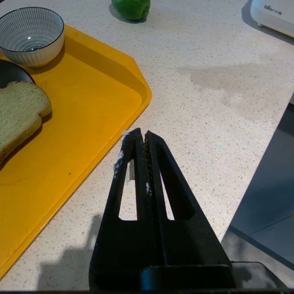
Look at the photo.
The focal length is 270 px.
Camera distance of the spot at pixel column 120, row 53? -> around 17.9 inches
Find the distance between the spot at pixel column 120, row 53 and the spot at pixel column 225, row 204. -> around 11.5 inches
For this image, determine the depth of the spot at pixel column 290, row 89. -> around 19.2 inches
